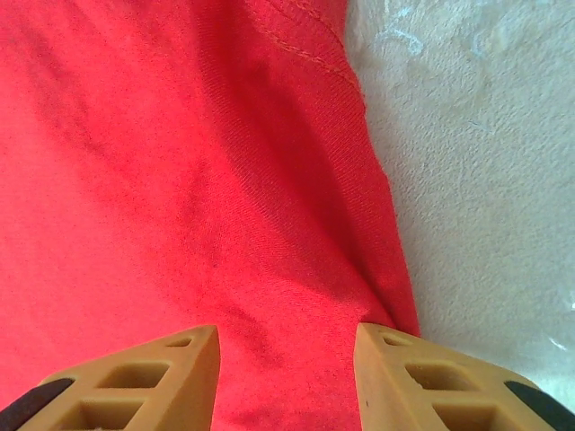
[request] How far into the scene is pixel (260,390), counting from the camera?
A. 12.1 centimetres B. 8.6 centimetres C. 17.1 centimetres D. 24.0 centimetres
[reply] A
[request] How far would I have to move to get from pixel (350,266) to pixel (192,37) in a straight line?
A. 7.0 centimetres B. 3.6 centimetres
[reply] A
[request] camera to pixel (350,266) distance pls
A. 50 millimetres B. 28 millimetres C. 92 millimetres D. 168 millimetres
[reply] C
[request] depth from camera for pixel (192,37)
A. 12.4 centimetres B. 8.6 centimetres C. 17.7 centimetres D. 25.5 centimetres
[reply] B
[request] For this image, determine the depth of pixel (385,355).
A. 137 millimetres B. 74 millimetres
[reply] B
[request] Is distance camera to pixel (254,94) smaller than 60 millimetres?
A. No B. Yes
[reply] A
